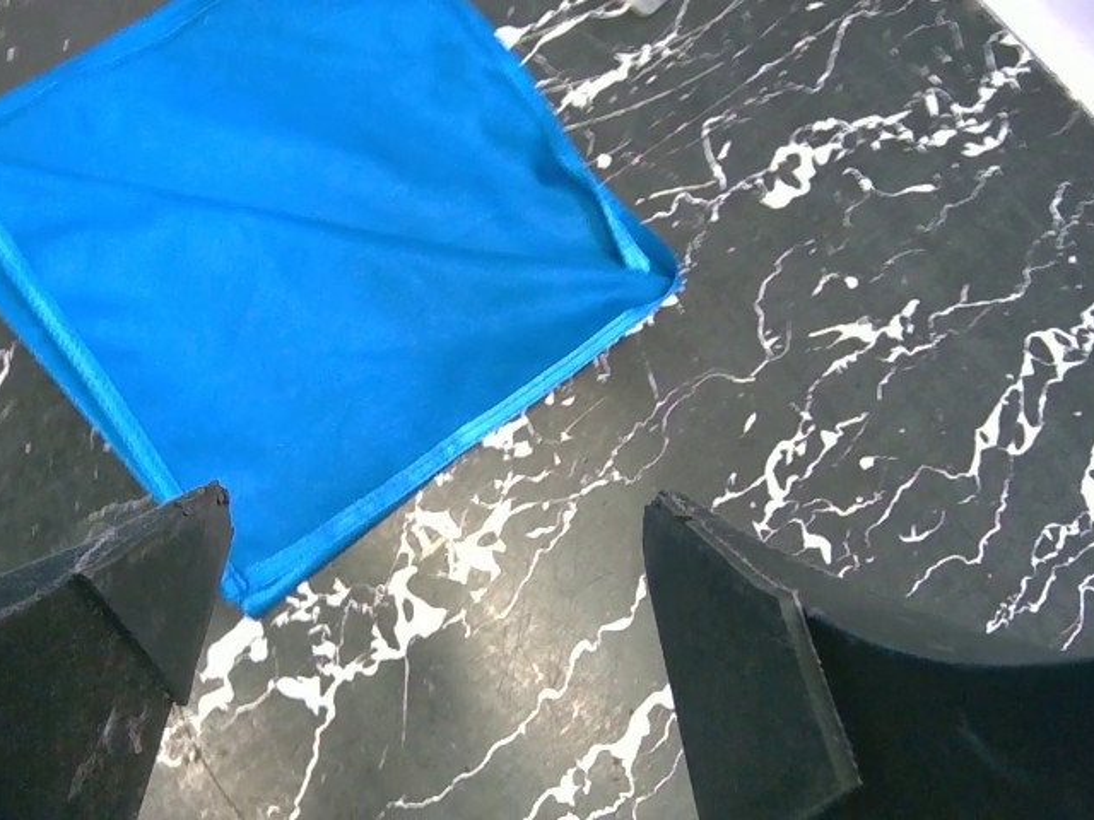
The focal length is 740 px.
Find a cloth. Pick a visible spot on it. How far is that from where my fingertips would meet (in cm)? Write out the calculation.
Where the fingertips would meet: at (430, 505), depth: about 14.9 cm
Cloth: at (279, 221), depth: about 32.2 cm
Ahead = object depth - fingertip depth = 32.2 - 14.9 = 17.3 cm
Right of the fingertips: about -7.5 cm
Down from the fingertips: about -10.3 cm
Distance = sqrt(ahead^2 + right^2 + down^2) = sqrt(17.3^2 + (-7.5)^2 + (-10.3)^2) = 21.5 cm
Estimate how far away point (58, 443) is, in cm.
29.3
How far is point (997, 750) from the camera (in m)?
0.05
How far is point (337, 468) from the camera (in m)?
0.30
